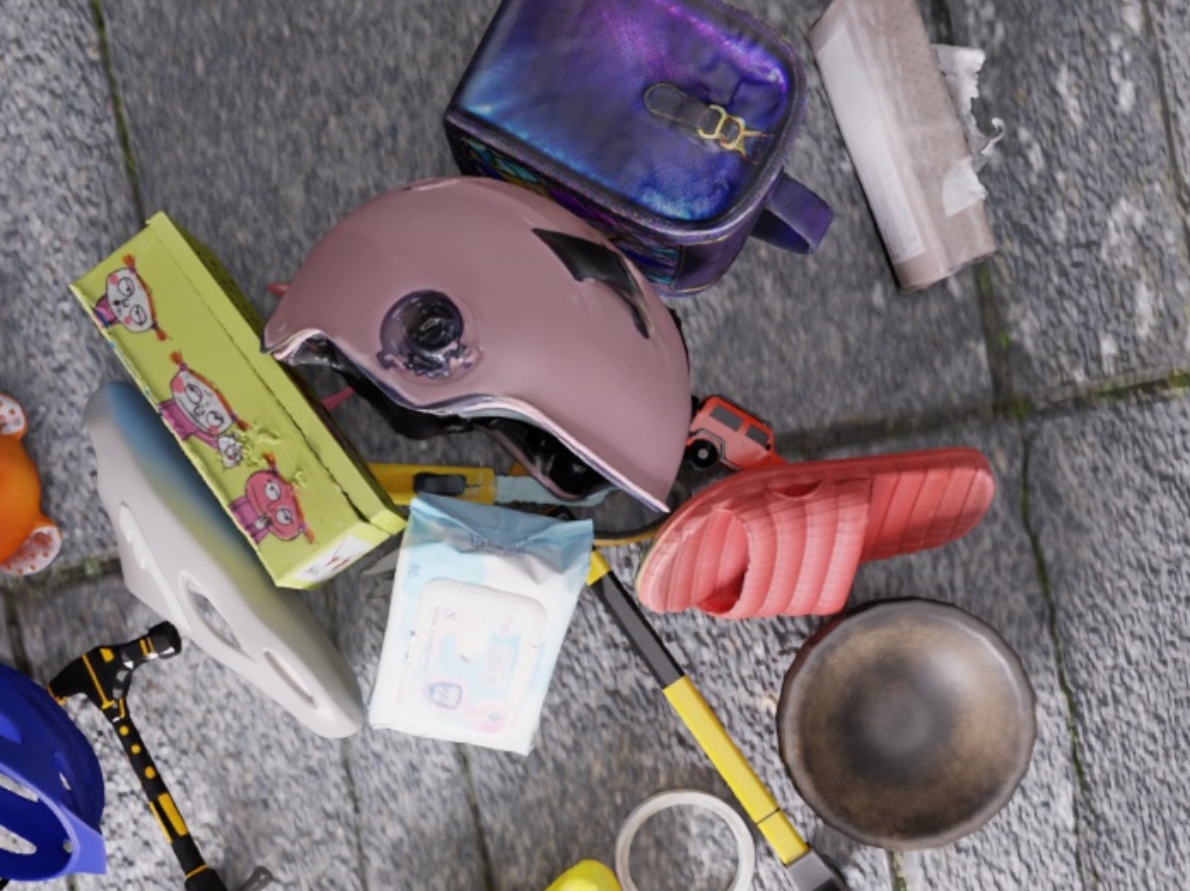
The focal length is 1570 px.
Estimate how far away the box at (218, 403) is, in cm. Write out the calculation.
Endpoints: (120, 245), (350, 566)
Actual size ~ 23.9 cm
Size in the image = sqrt((350 - 120)**2 + (566 - 245)**2) = 395 px
Depth = focal length * actual size / size in the image = 1570 * 23.9 / 395 = 95.0 cm
